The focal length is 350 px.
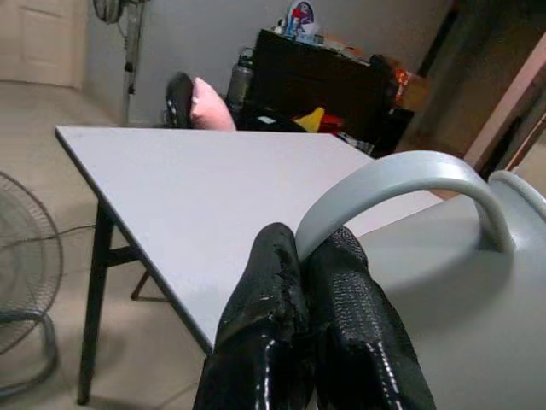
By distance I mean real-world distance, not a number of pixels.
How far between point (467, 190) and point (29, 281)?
34.67 inches

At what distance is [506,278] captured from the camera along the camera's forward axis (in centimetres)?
8.4

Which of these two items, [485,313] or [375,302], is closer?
[375,302]

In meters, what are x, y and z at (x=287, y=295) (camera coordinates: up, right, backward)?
(-0.017, 0.003, -0.063)

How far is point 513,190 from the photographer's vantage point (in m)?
0.089

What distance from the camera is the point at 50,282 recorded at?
765mm

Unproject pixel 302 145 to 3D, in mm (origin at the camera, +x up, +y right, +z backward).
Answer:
(145, 79, -858)

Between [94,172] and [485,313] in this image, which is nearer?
[485,313]

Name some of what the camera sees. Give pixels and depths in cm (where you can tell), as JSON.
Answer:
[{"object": "white table", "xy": [213, 180]}, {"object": "pink cushion", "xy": [212, 115], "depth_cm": 96.6}, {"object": "pitcher handle", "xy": [393, 184], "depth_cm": 6.9}, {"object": "pale grey jug", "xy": [461, 281]}]

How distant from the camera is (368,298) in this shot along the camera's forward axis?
0.204 ft

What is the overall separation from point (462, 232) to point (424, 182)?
0.038m

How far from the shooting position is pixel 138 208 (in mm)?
431

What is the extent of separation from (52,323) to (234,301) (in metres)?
1.063

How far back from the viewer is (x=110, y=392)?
83.4 centimetres

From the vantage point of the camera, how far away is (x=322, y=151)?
2.840 feet

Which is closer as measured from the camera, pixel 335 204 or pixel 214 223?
pixel 335 204

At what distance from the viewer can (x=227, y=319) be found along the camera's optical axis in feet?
0.212

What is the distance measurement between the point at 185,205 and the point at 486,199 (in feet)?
1.399
